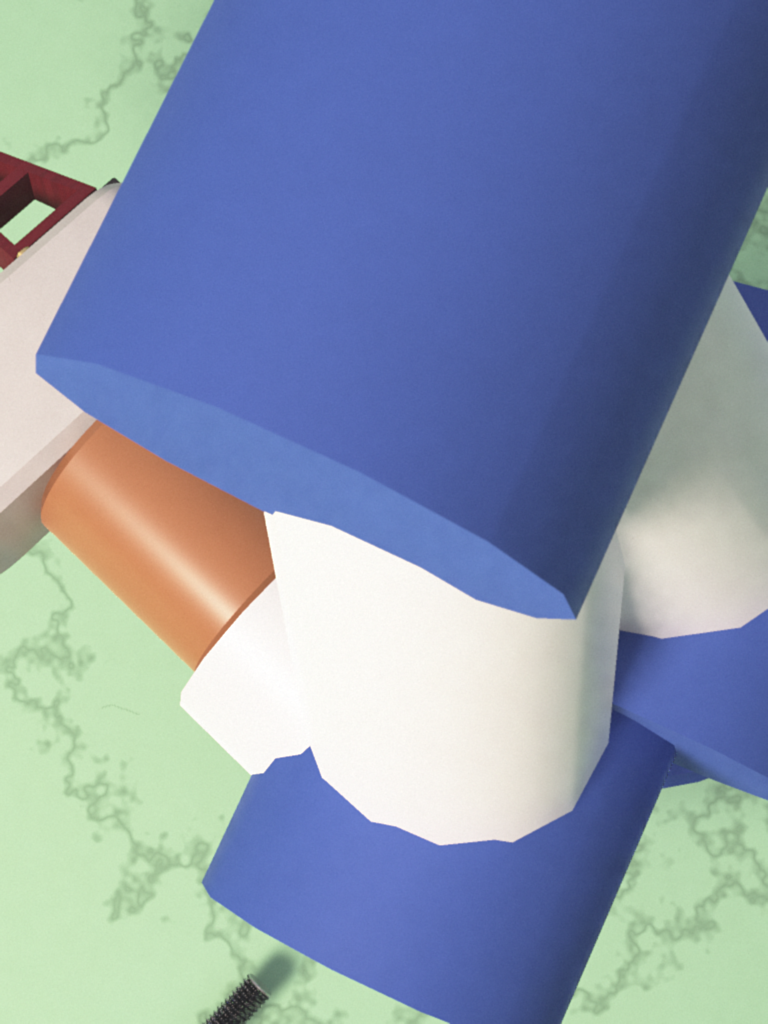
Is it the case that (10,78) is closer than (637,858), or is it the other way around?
(637,858)

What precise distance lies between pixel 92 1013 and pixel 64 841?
0.06 metres

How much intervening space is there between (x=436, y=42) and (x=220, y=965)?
433mm

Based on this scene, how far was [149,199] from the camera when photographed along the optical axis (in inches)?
10.46

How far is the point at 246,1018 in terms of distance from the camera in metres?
0.59

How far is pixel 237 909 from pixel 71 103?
0.36 m

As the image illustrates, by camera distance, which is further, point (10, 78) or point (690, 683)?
point (10, 78)

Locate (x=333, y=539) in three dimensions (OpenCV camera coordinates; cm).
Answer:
(-1.0, 0.5, 32.1)

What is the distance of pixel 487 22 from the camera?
251 millimetres

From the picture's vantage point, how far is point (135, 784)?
0.62 m

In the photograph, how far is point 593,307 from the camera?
0.26m

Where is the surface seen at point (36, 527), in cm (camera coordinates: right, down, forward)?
(-10.1, 0.4, 48.1)

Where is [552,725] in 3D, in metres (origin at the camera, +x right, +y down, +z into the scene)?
(0.038, 0.049, 0.377)

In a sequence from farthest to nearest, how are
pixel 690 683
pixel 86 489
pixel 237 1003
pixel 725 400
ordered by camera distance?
pixel 237 1003, pixel 86 489, pixel 690 683, pixel 725 400

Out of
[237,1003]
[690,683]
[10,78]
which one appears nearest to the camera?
[690,683]

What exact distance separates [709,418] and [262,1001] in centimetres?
34.3

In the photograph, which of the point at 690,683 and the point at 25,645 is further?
the point at 25,645

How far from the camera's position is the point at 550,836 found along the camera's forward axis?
414 millimetres

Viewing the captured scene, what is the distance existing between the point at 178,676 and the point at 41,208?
7.57 inches

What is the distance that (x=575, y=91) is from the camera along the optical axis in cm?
25.2

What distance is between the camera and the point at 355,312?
244 mm

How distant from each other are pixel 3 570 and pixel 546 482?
0.881ft

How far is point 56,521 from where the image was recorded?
1.507ft
